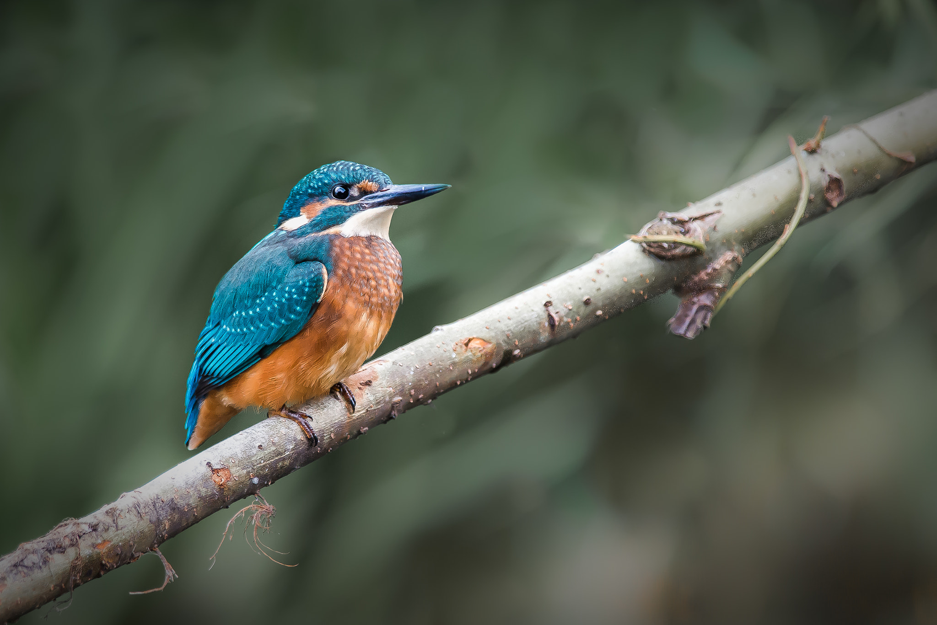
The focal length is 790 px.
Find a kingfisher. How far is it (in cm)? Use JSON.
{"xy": [301, 301], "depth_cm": 26.8}
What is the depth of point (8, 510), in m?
0.387
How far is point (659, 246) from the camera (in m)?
0.293
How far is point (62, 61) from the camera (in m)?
0.396
